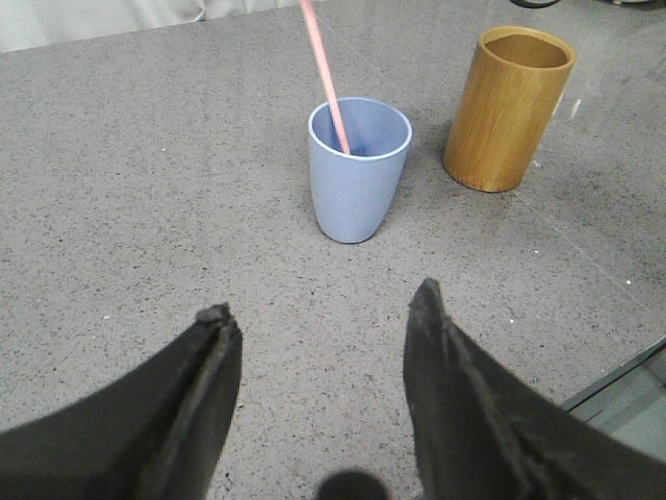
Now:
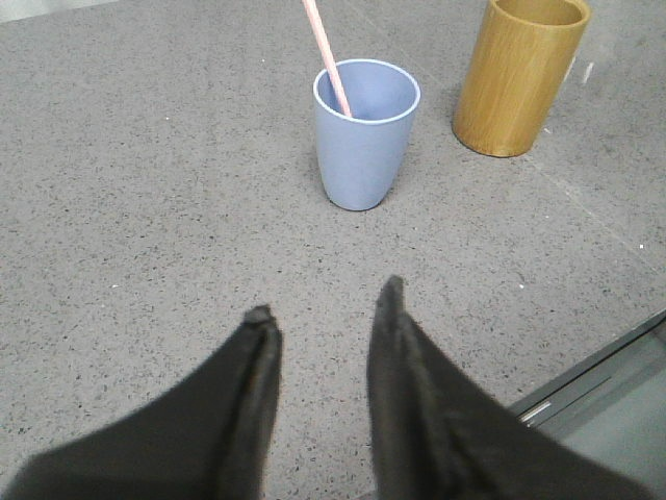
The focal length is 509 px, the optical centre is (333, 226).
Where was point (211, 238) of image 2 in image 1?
[204, 269]
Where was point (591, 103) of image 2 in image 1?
[578, 140]
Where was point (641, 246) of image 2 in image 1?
[628, 282]
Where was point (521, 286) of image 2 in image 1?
[511, 321]
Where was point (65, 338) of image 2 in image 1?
[54, 370]
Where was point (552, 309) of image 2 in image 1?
[541, 344]
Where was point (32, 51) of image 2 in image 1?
[31, 81]
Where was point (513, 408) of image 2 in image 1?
hidden
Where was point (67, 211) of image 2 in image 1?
[60, 241]
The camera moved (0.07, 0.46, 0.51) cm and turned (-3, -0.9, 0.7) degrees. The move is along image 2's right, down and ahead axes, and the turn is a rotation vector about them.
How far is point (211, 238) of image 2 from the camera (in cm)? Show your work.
In image 1: (204, 269)
Lens distortion: small
With the camera's turn undone = (204, 269) rotated by (3, 0.9, -0.7) degrees = (213, 244)
Shift in y = 244 - 238 = 6 px, too small to triangulate
Estimated depth: about 41.1 cm
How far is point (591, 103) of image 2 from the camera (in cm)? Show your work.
In image 1: (578, 140)
Lens distortion: small
With the camera's turn undone = (578, 140) rotated by (3, 0.9, -0.7) degrees = (589, 108)
Shift in y = 108 - 103 = 5 px, too small to triangulate
Estimated depth: about 55.8 cm
